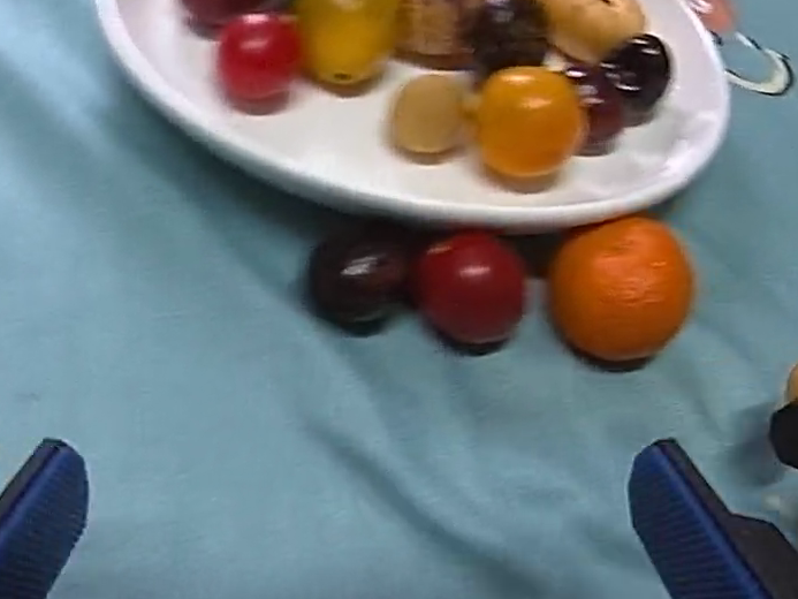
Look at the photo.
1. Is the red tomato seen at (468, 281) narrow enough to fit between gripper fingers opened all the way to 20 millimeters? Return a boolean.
false
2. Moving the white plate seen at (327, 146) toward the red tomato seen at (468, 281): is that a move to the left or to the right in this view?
right
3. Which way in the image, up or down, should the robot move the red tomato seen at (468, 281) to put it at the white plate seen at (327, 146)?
up
